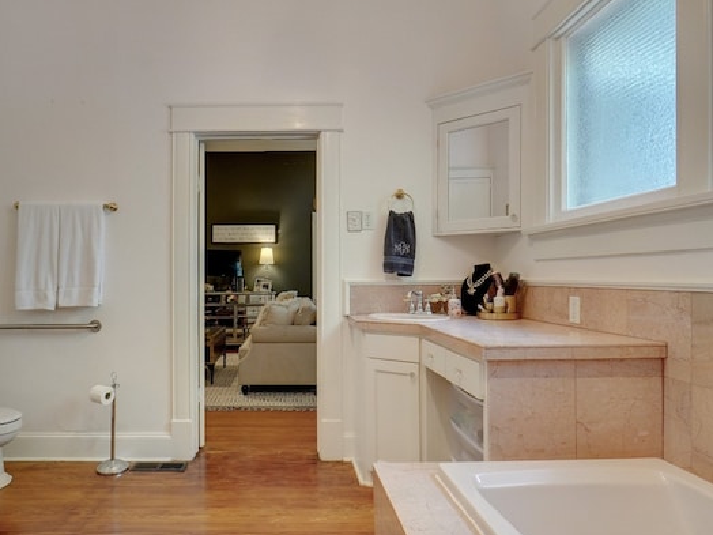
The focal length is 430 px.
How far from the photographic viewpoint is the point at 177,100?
2.64 metres

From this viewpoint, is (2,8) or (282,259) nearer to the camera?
(2,8)

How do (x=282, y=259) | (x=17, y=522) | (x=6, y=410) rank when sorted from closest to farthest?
(x=17, y=522) < (x=6, y=410) < (x=282, y=259)

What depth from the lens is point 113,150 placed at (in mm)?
2607

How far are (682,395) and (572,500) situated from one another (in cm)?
50

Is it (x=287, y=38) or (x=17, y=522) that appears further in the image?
(x=287, y=38)

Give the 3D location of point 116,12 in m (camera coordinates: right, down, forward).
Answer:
(-1.47, -1.55, 2.62)

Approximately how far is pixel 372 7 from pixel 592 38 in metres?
1.34

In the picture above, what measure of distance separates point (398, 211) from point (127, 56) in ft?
6.26

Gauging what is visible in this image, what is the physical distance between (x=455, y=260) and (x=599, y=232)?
1.03m

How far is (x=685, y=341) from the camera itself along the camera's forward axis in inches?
53.0

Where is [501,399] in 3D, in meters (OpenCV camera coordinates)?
(0.47, 0.43, 1.42)

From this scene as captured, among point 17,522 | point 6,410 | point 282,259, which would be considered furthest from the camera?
point 282,259

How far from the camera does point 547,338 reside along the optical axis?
1591mm

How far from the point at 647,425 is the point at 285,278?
6626 millimetres

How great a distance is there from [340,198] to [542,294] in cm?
127

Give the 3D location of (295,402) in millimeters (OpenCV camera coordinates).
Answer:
(-523, 1157, 3721)

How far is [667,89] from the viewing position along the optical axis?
1.55 meters

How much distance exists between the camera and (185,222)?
2622 millimetres

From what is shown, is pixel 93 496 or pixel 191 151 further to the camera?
pixel 191 151

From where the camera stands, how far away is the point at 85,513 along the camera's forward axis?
6.63ft

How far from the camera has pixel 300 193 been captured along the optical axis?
7.72 meters

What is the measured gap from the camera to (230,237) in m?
7.62
